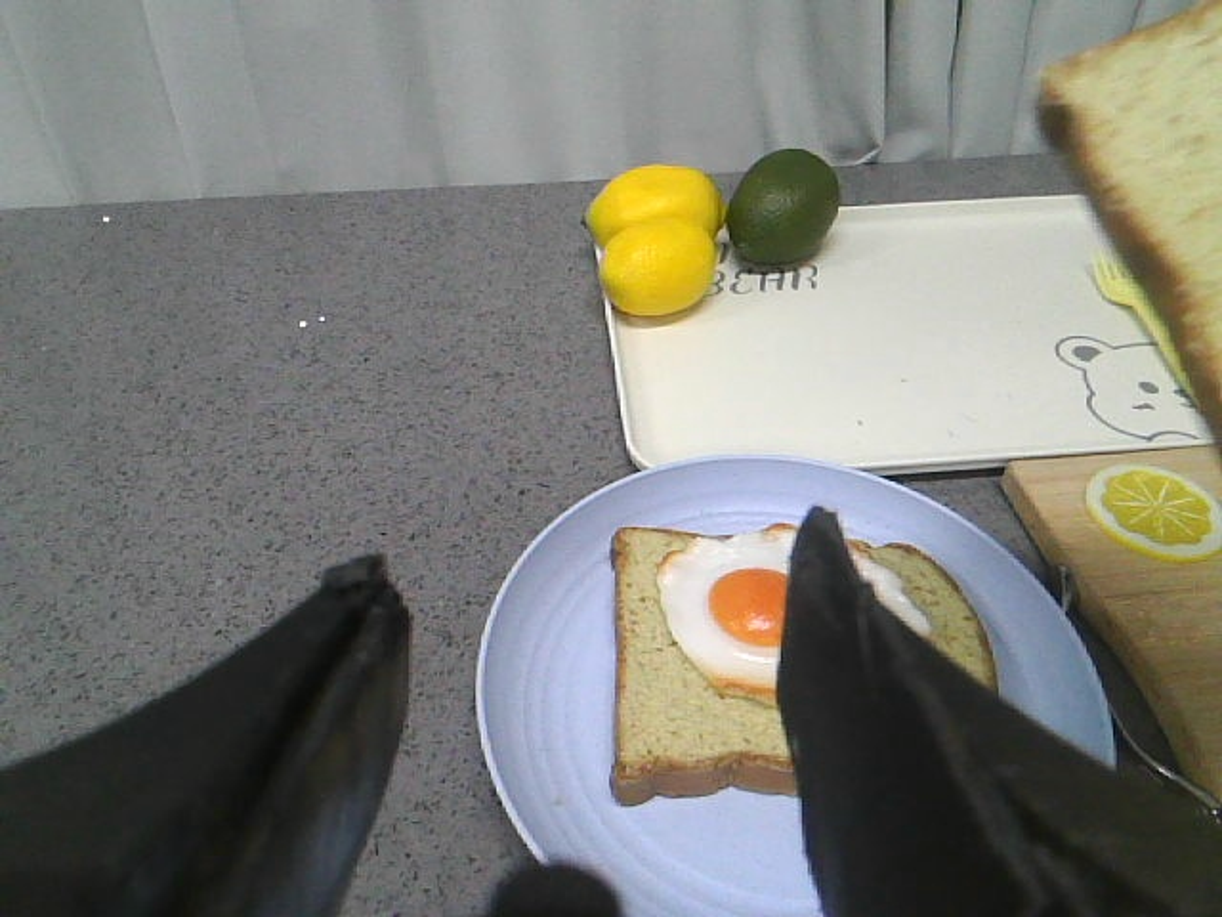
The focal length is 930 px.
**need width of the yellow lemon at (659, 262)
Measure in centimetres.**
6.8

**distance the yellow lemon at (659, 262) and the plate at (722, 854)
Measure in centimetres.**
32.5

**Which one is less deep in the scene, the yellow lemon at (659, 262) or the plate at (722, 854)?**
plate

